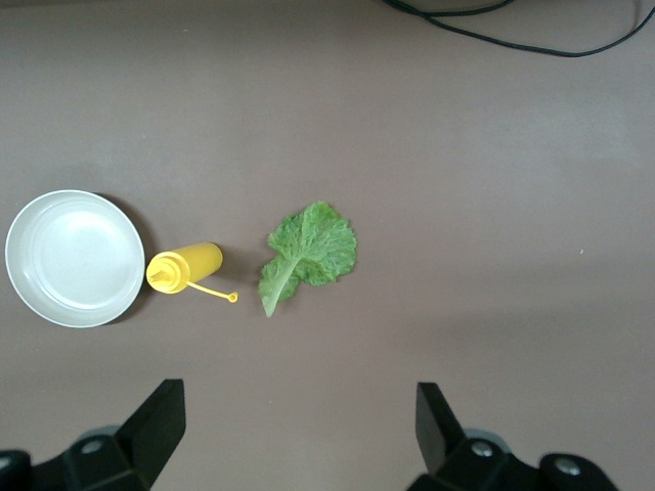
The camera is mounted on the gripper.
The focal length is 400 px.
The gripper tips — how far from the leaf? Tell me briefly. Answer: 39.9 cm from the fingertips.
